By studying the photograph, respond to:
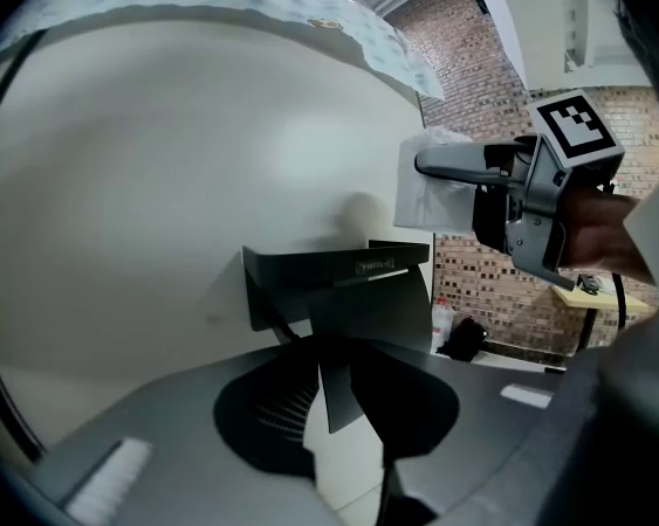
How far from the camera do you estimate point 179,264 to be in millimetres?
148

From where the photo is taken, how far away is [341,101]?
224 mm

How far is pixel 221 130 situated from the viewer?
0.495ft

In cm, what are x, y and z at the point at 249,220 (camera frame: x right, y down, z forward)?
(-8.7, -4.6, 18.2)

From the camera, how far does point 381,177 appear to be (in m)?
0.28

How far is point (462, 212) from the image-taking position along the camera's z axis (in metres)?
0.15

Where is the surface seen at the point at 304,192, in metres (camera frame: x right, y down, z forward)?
(-0.031, -0.089, 0.211)

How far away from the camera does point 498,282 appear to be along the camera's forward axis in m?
1.26

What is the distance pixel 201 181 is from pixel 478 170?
0.855 feet

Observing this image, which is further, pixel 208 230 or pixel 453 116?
pixel 453 116

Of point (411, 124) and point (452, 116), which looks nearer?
point (411, 124)

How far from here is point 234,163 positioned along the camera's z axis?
16.5 centimetres

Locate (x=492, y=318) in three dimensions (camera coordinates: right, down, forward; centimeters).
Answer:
(154.0, 54.7, 127.8)

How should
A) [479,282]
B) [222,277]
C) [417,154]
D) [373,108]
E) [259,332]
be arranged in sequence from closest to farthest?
[417,154] < [222,277] < [259,332] < [373,108] < [479,282]

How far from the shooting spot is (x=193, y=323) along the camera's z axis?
0.16 meters

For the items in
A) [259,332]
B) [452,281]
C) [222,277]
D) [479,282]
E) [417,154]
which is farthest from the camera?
[452,281]

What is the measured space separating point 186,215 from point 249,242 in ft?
0.24

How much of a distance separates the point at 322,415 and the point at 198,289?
10.85 inches

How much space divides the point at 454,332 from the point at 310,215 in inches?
74.81

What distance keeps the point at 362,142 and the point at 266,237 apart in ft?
0.72

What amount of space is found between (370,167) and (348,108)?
0.11 m

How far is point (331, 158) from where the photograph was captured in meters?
0.23

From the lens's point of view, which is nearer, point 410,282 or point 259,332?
point 410,282
